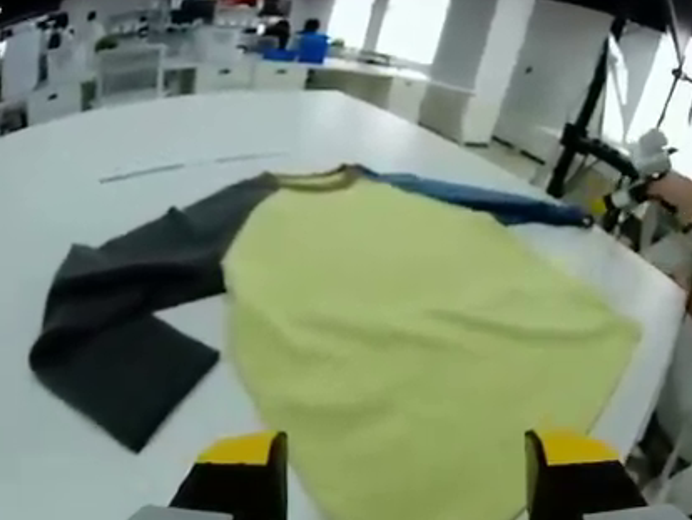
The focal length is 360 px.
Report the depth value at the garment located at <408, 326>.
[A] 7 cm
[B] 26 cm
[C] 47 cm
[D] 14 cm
[B]
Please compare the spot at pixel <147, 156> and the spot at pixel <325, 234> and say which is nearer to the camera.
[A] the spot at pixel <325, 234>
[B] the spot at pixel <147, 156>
[A]
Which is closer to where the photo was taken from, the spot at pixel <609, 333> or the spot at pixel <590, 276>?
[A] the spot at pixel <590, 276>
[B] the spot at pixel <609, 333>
[B]
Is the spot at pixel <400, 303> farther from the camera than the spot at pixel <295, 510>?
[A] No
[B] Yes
[B]
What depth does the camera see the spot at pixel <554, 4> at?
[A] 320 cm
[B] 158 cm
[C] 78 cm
[A]
